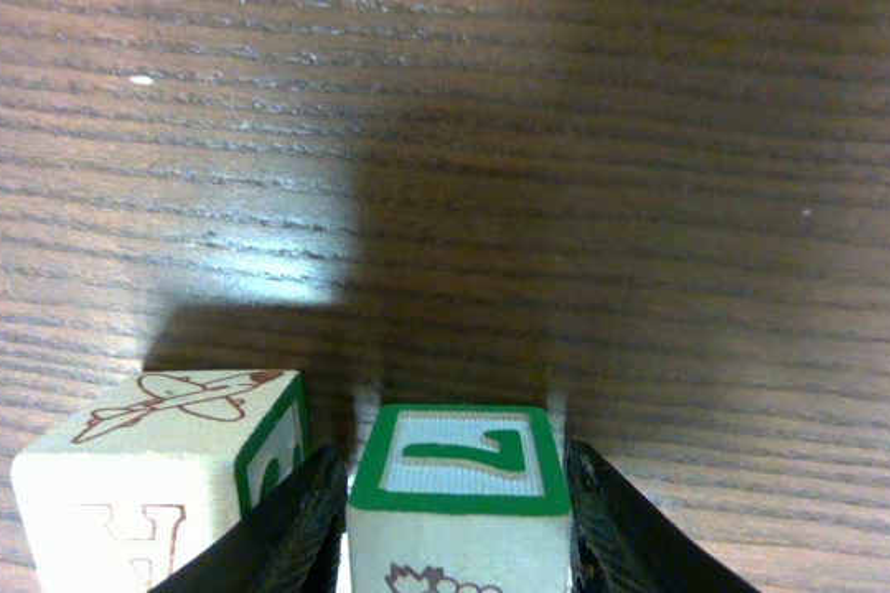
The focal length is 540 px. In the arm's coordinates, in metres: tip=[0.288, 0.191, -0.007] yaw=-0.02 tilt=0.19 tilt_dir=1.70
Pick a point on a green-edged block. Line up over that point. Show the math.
Green-edged block: at (500, 455)
Going straight down, the gripper lands at: (444, 490)
Error right in the picture ≈ 0.009 m
Error up in the picture ≈ 0.014 m
Picture right, in the arm's axes = (cos(yaw), sin(yaw)) = (cos(-0.02), sin(-0.02)) = (1.000, -0.020)
Picture up, in the arm's axes = (-sin(yaw), cos(yaw)) = (0.020, 1.000)
Move = error right × picture right + error up × picture up = 0.009 × (1.000, -0.020) + 0.014 × (0.020, 1.000) = (0.009, 0.014) m
Target = tip + move = (0.288, 0.191) + (0.009, 0.014) = (0.297, 0.205) m
Distance to move = √(0.009² + 0.014²) = 0.017 m
Lined up before the move (within 0.02 m)? 0.017 < 0.02, so yes
